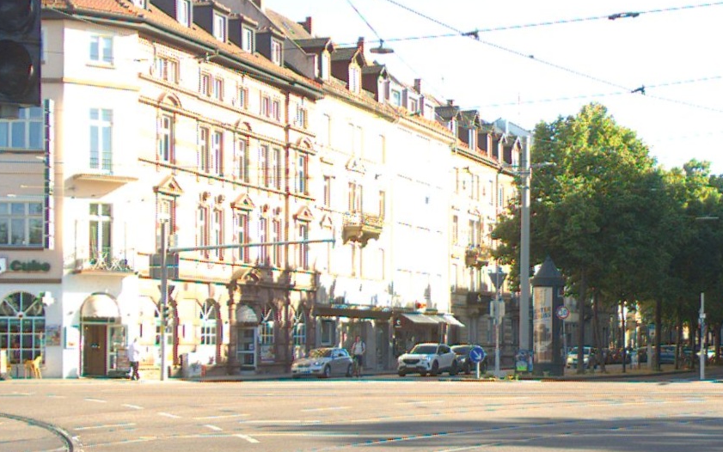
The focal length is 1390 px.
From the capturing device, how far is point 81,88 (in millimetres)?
59812

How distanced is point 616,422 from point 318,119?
188ft

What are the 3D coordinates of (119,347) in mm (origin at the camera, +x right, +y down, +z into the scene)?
(-10196, 4947, 60510)

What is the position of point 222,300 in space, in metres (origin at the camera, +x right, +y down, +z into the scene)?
(-6.59, 3.44, 67.79)

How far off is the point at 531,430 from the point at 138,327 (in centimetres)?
4177

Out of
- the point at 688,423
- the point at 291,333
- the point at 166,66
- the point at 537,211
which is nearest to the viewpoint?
the point at 688,423

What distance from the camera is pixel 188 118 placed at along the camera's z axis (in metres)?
65.2

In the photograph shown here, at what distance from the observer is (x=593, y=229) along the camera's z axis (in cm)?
6612

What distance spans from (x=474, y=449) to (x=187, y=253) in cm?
4826

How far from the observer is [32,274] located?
195ft

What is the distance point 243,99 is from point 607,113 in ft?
59.8

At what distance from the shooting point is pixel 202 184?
66.5 m

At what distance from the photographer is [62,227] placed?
2335 inches

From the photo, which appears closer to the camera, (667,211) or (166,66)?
(166,66)

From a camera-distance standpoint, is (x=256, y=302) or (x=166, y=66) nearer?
(x=166, y=66)

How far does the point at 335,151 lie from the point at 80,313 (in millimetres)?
24519

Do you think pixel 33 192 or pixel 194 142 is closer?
pixel 33 192

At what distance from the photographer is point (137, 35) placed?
201ft

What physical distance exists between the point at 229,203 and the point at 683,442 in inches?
2048

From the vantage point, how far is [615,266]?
67348mm

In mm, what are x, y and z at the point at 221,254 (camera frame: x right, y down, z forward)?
(-6683, 1347, 68301)

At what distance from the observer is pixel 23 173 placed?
59.7m

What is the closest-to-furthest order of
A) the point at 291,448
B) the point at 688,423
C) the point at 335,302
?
1. the point at 291,448
2. the point at 688,423
3. the point at 335,302
